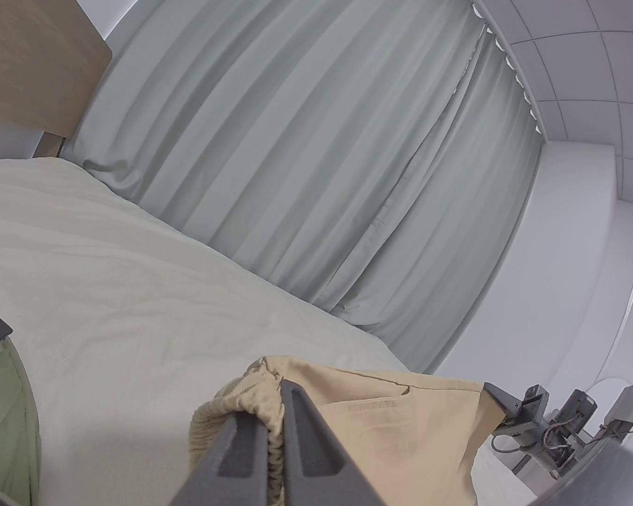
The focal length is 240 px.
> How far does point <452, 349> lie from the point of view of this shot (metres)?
1.838 m
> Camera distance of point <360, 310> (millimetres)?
1393 mm
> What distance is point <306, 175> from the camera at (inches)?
42.3 in
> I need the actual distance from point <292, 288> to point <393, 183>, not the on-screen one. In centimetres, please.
77.4 cm
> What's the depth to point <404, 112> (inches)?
46.8 in
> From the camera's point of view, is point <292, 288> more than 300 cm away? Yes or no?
No
